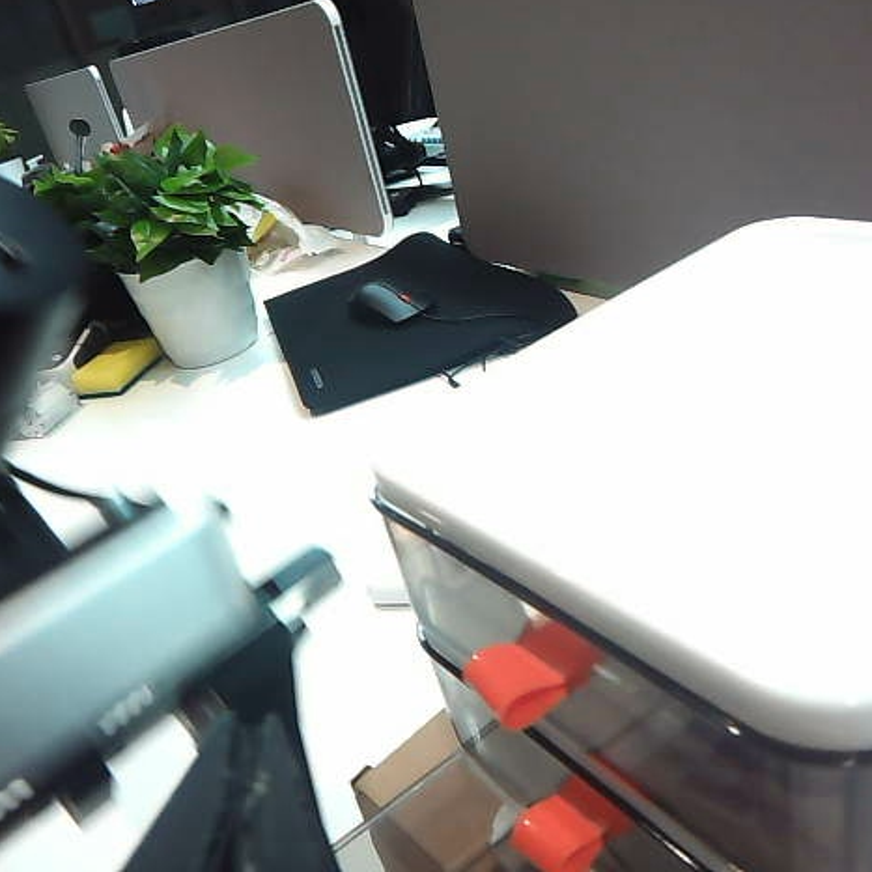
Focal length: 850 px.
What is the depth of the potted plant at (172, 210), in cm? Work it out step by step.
True size ≈ 23.5 cm
Edges: (121, 148), (255, 311)
Size in pixels = √((255 - 121)² + (311 - 148)²) = 211 px
Distance from the camera = focal length × true size / size in pixels = 850 × 23.5 / 211 = 94.7 cm
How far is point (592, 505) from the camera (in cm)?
17.0
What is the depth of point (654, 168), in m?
0.72
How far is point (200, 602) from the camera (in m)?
0.19
